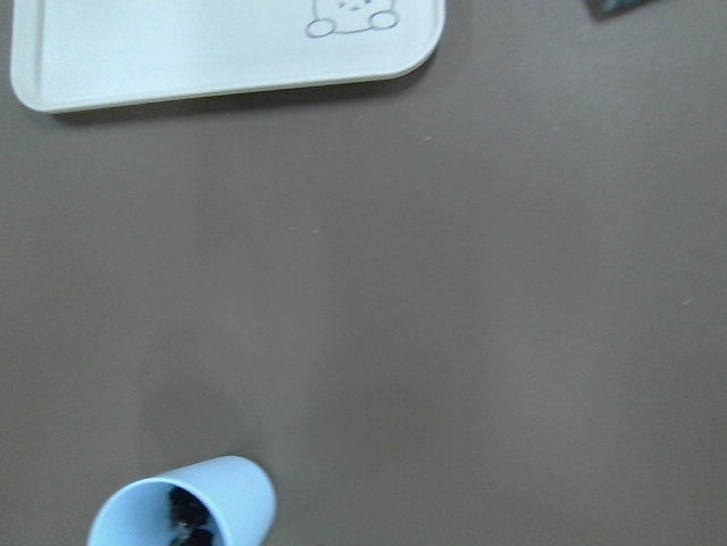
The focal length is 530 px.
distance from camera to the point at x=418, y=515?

12.3 inches

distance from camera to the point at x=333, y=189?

13.2 inches

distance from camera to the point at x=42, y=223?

14.7 inches

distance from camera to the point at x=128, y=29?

14.5 inches

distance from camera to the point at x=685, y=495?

11.3 inches

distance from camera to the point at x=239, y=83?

13.7 inches

